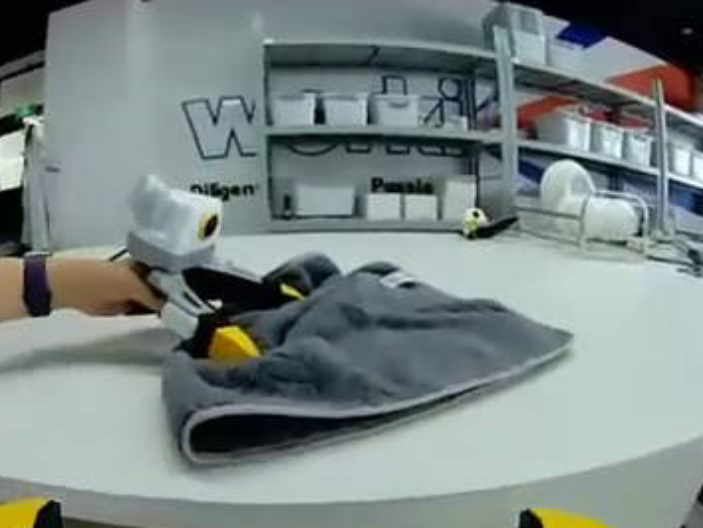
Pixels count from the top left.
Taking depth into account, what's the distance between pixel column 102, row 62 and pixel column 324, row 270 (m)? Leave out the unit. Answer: 3.003
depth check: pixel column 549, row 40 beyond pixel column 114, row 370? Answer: Yes.
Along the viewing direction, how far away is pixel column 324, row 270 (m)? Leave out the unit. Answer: 0.456
